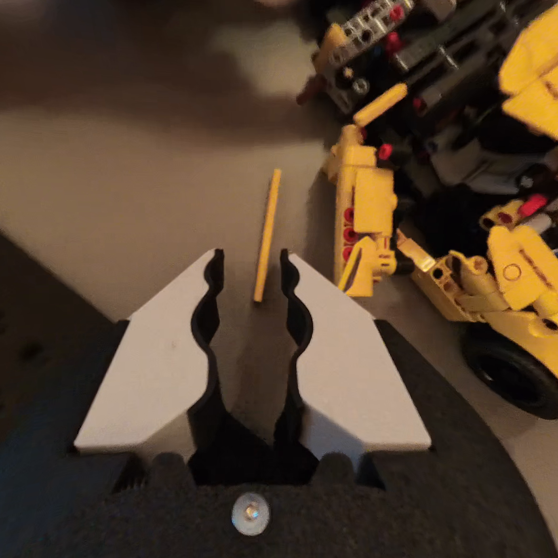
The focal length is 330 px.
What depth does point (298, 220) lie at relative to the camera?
0.17 meters

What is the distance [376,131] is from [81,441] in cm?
15.6

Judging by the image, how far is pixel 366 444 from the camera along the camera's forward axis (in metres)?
0.06

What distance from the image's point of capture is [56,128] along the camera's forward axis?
151 mm

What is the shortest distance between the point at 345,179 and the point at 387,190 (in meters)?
0.02

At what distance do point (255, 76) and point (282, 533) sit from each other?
18.4cm

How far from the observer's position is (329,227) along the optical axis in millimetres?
169

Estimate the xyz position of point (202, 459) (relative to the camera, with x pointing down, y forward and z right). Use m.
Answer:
(0.077, 0.135, -0.033)

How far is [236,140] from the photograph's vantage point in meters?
0.16

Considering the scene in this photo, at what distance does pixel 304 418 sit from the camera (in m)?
0.07

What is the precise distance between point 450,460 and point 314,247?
117mm

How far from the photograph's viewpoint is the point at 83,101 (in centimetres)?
15.3

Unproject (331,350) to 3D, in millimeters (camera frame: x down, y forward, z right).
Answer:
(19, 84, 13)

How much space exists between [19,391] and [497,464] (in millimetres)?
156

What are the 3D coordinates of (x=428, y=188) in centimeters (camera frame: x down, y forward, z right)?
(-4.1, 15.6, 6.8)

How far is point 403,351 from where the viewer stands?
0.09 m

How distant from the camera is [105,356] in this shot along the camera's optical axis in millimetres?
79

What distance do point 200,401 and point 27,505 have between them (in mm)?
33
